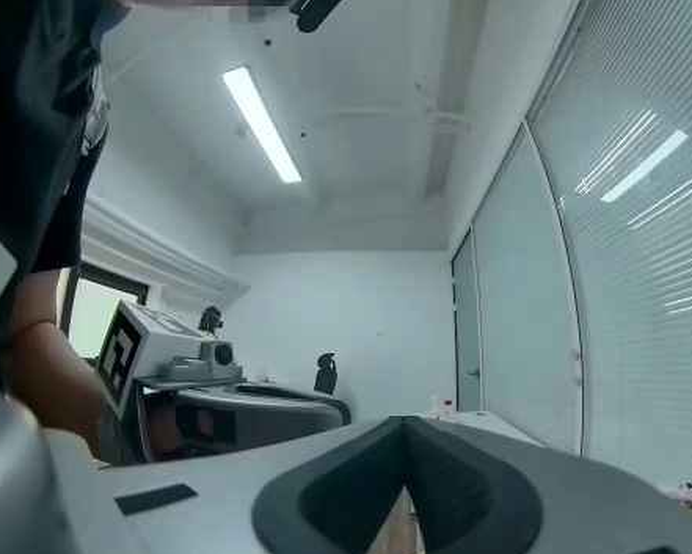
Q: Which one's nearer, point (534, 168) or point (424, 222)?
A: point (534, 168)
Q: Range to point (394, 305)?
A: approximately 2826 mm
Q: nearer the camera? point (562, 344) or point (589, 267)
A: point (589, 267)
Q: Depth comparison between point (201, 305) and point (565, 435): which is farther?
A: point (201, 305)
